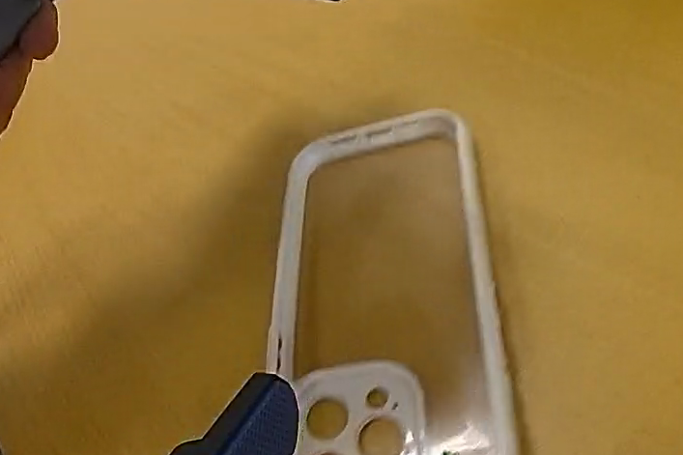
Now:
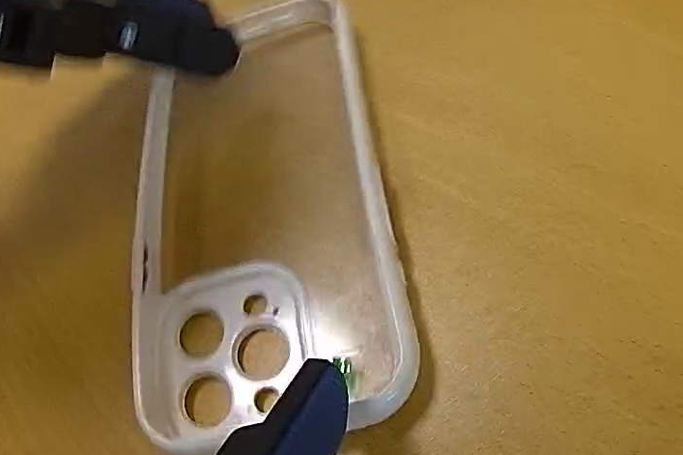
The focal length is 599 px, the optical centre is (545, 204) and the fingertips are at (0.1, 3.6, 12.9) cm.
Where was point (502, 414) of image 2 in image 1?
out of view
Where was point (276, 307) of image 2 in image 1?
[396, 402]
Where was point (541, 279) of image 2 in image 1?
[625, 381]
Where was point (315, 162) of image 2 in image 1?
[435, 269]
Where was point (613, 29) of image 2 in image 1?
out of view
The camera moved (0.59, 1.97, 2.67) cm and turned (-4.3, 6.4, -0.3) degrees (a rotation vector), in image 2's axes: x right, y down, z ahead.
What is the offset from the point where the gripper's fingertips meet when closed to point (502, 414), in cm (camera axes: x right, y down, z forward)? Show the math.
In image 1: out of view, so can't triangulate
Estimated depth: about 12.9 cm
Right of the camera: about -1.0 cm
Down from the camera: about 4.7 cm
Offset = (right, down, depth) - fingertips = (-1.0, 4.7, 12.9) - (0.1, 3.6, 12.9) = (-1.1, 1.1, 0.0) cm
Is that point where the fingertips would close? maybe
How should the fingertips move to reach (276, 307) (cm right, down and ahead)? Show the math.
In image 1: (396, 402)
Lens distortion: too large to triangulate
Estimated depth: about 14.4 cm
Right of the camera: about -7.0 cm
Down from the camera: about 2.7 cm
Offset = (right, down, depth) - fingertips = (-7.0, 2.7, 14.4) - (0.1, 3.6, 12.9) = (-7.1, -0.9, 1.5) cm
Is that point where the fingertips would close? no
